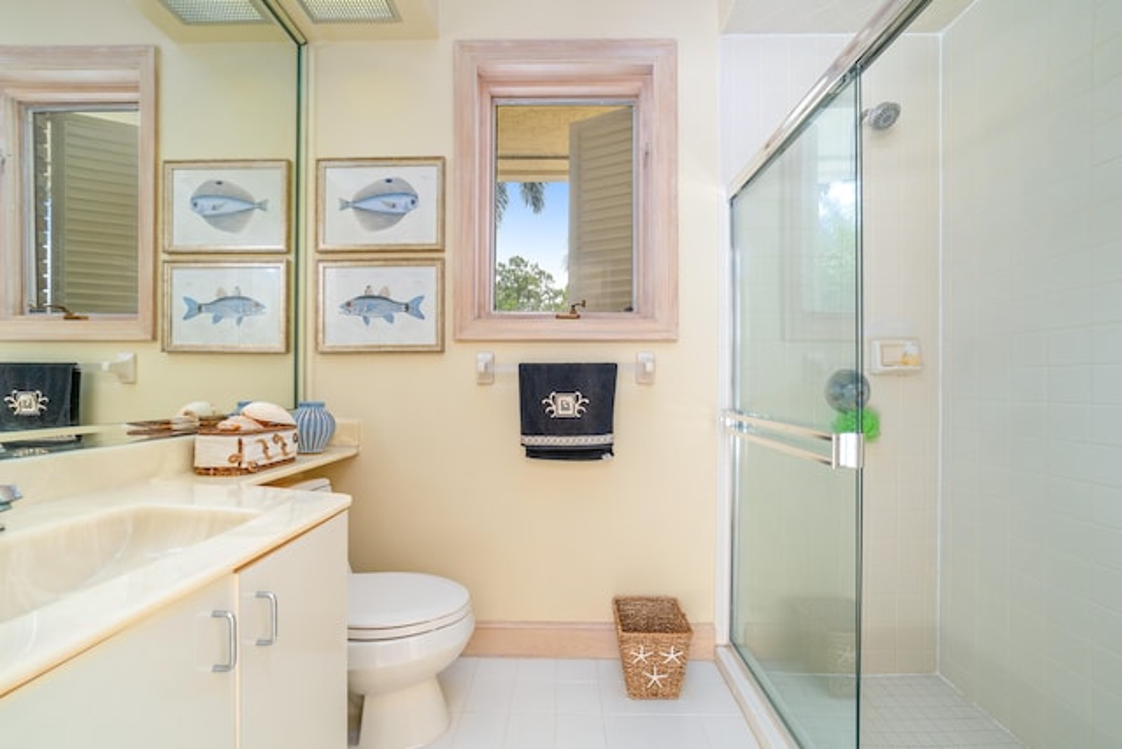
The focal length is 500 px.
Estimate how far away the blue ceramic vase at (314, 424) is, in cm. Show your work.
Edge pixels: (314, 401), (314, 454)
Actual span ≈ 17.1 cm
Span in pixels = 454 - 401 = 53 px
Depth = focal length · actual span / span in pixels = 500 · 17.1 / 53 = 161.3 cm
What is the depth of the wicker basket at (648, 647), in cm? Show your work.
Edge pixels: (652, 596), (652, 699)
Actual span ≈ 31.6 cm
Span in pixels = 699 - 596 = 103 px
Depth = focal length · actual span / span in pixels = 500 · 31.6 / 103 = 153.4 cm
